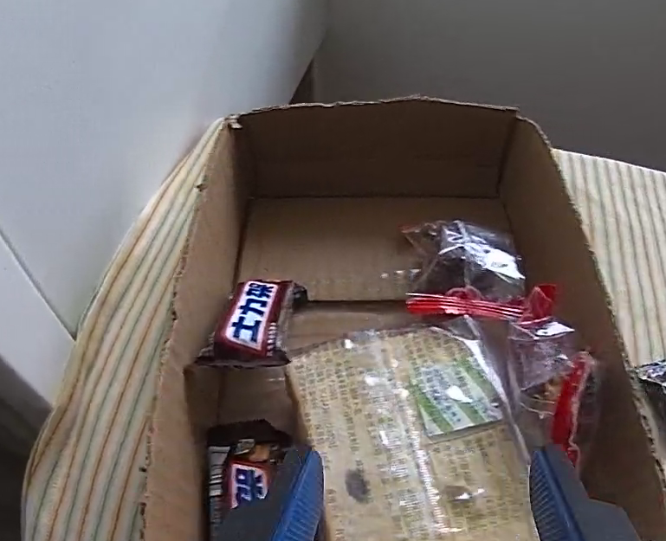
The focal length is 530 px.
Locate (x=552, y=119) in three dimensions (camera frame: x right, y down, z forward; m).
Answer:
(0.329, -0.241, 0.749)

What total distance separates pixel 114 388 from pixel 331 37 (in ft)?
2.089

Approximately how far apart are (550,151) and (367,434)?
16.4 cm

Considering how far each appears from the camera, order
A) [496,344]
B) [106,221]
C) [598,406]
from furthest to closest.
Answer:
[106,221] → [496,344] → [598,406]

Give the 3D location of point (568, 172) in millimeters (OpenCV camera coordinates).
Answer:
(154, -68, 326)

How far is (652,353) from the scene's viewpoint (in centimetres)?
24.1

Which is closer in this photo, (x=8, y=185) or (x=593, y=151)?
(x=8, y=185)

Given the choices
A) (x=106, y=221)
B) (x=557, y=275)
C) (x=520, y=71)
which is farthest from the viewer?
(x=520, y=71)

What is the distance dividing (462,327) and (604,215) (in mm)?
159

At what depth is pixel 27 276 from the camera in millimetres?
204

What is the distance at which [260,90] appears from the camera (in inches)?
19.35

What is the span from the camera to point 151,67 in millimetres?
289

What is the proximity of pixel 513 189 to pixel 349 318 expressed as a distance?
12.0 centimetres

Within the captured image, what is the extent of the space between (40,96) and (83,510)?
17.8 cm

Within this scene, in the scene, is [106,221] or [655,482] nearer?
[655,482]

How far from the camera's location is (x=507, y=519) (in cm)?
15.9

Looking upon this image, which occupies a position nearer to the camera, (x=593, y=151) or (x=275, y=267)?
(x=275, y=267)

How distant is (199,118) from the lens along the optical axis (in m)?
0.372

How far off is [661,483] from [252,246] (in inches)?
8.90

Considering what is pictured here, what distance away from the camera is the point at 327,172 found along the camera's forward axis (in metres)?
0.301

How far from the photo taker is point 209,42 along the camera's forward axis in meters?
0.358

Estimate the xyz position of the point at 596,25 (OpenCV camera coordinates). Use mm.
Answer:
(346, -351, 617)

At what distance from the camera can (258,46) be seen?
1.521ft
